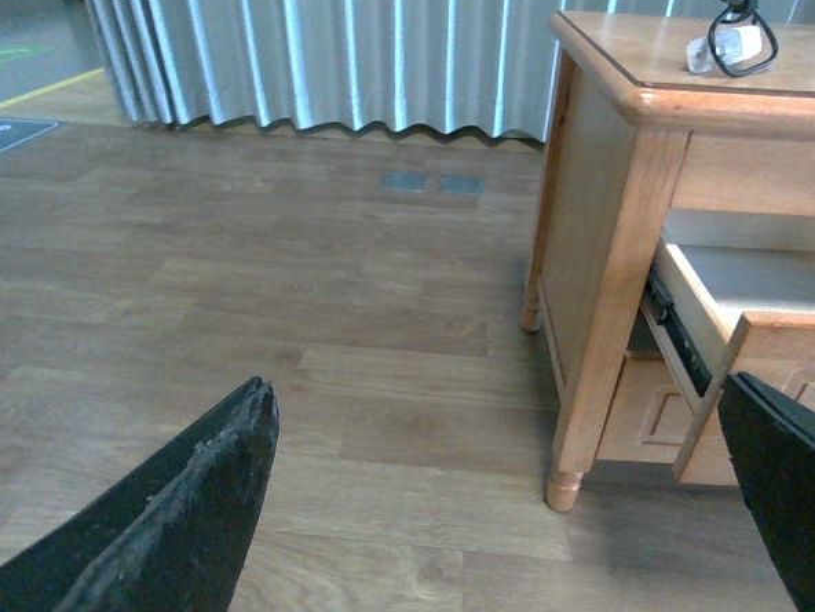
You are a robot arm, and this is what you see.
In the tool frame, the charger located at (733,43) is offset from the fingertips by 19.9 cm to the right, 2.5 cm up and 34.3 cm forward.
